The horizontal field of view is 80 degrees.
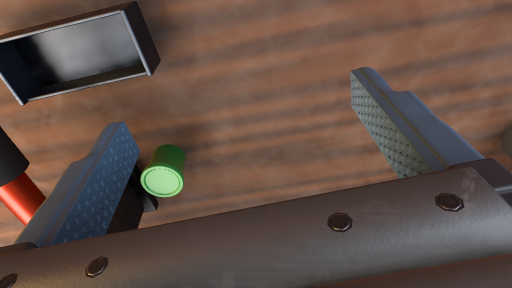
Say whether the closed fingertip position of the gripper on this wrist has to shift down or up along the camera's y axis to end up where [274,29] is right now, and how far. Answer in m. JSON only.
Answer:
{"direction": "up", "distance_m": 0.138}

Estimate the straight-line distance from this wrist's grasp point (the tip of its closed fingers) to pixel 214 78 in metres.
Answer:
0.307

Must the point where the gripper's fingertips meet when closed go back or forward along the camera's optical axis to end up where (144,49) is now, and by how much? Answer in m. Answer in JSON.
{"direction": "forward", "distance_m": 0.220}

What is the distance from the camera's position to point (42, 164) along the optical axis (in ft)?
1.691

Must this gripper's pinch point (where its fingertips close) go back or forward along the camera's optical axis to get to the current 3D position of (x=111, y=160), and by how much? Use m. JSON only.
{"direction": "back", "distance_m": 0.021}

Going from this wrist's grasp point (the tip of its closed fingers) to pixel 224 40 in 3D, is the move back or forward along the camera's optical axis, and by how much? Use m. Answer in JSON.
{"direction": "forward", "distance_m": 0.262}

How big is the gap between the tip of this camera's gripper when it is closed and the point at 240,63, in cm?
29.9

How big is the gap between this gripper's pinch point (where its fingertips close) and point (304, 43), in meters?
0.306

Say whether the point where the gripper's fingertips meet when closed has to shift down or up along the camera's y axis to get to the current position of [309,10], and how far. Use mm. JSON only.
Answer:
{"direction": "up", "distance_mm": 159}

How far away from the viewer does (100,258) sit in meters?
0.064

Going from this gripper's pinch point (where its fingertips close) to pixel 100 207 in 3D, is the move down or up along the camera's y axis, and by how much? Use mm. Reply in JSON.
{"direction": "down", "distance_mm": 40}

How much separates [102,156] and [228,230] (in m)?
0.086

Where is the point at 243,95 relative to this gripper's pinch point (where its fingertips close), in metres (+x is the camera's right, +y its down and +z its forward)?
(-0.010, -0.058, 0.310)

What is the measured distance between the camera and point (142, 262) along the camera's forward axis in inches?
2.42

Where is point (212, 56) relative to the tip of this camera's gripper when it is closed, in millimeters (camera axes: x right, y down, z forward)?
(-52, -107, 274)

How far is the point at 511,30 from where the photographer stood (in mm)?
426

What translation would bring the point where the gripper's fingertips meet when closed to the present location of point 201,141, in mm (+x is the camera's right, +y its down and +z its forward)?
(-82, 11, 353)

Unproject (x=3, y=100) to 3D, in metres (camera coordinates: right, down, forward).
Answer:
(-0.370, -0.064, 0.447)

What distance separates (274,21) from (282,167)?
250 millimetres

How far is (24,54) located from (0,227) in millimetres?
392
